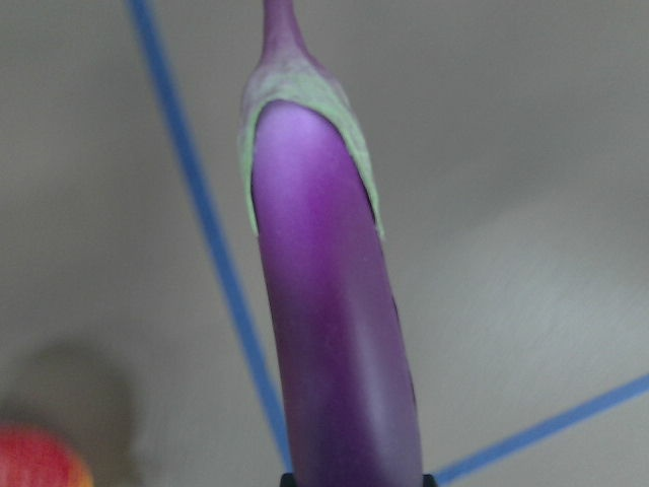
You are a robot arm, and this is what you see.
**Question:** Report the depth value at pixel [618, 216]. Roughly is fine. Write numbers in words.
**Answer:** twenty-seven centimetres

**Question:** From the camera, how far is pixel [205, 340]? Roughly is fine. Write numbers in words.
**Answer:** twenty-four centimetres

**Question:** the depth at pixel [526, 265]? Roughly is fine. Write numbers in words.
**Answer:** twenty-six centimetres

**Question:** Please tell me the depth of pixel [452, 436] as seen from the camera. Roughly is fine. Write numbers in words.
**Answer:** twenty-six centimetres

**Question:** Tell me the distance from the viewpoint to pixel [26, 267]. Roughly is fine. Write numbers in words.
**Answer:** twenty-three centimetres

